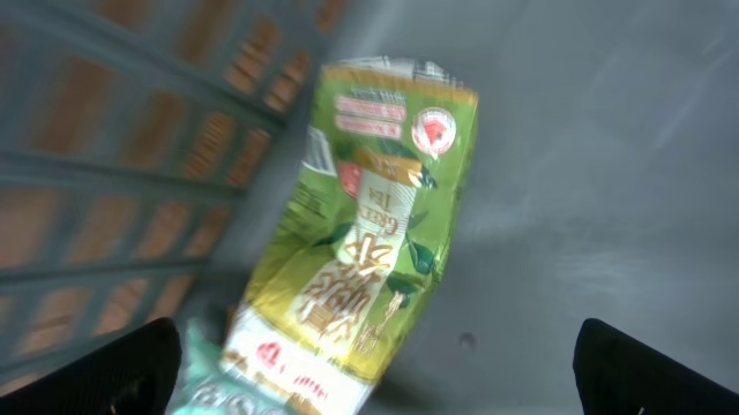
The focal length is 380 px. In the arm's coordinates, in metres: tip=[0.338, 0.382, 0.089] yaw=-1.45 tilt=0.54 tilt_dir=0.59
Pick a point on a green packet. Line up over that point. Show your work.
Green packet: at (350, 270)
Going straight down, the gripper lands at: (394, 309)
Offset right in the image ≈ -0.018 m
Offset up in the image ≈ 0.012 m
Image right, in the arm's axes = (cos(yaw), sin(yaw)) = (cos(-1.45), sin(-1.45)) = (0.121, -0.993)
Image up, in the arm's axes = (-sin(yaw), cos(yaw)) = (0.993, 0.121)
Move = offset right × image right + offset up × image up = -0.018 × (0.121, -0.993) + 0.012 × (0.993, 0.121) = (0.010, 0.019) m
Goal = tip + move = (0.338, 0.382) + (0.010, 0.019) = (0.348, 0.401) m
Distance to move = √(0.010² + 0.019²) = 0.021 m
Lined up to begin with (within 0.02 m)? 0.021 ≥ 0.02, so no
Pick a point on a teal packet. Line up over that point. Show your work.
Teal packet: at (214, 395)
Going straight down, the gripper lands at: (394, 309)
Offset right in the image ≈ -0.080 m
Offset up in the image ≈ -0.045 m
Image right, in the arm's axes = (cos(yaw), sin(yaw)) = (cos(-1.45), sin(-1.45)) = (0.121, -0.993)
Image up, in the arm's axes = (-sin(yaw), cos(yaw)) = (0.993, 0.121)
Move = offset right × image right + offset up × image up = -0.080 × (0.121, -0.993) + (-0.045) × (0.993, 0.121) = (-0.054, 0.074) m
Goal = tip + move = (0.338, 0.382) + (-0.054, 0.074) = (0.284, 0.456) m
Distance to move = √((-0.054)² + 0.074²) = 0.092 m
Lined up to begin with (within 0.02 m)? 0.092 ≥ 0.02, so no
